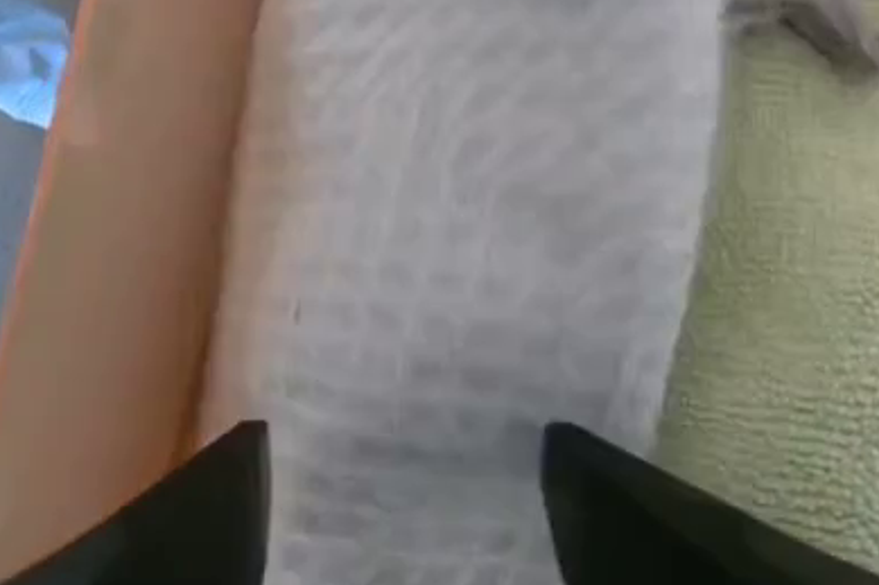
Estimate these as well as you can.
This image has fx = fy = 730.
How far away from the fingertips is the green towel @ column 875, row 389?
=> approx. 6.1 cm
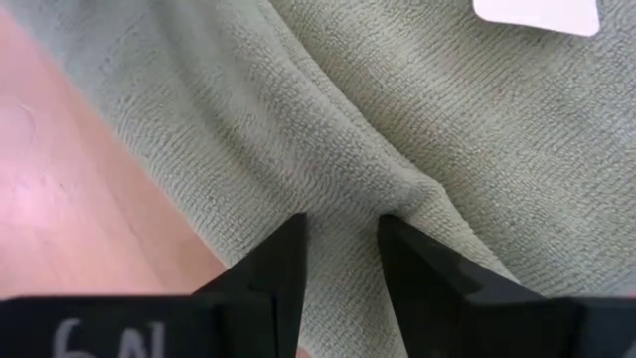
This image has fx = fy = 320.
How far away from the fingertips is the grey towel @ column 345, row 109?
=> approx. 4.2 cm
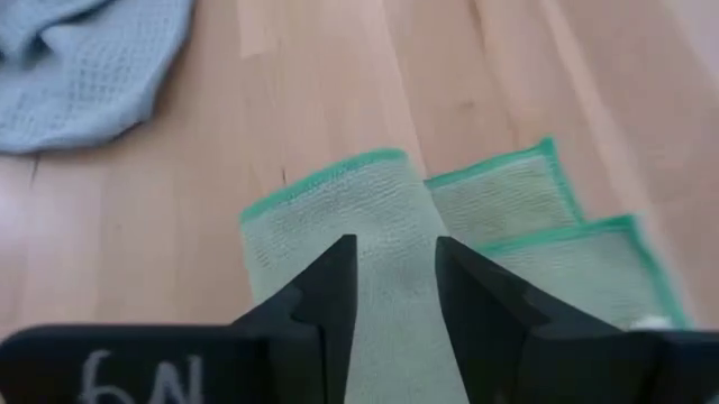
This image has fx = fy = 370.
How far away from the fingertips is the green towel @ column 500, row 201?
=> approx. 8.6 cm
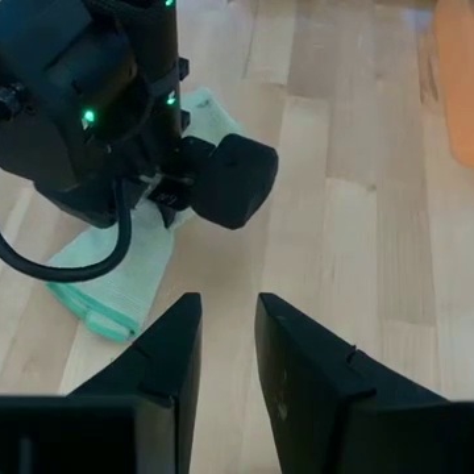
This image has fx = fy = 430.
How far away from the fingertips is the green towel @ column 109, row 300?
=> approx. 22.9 cm
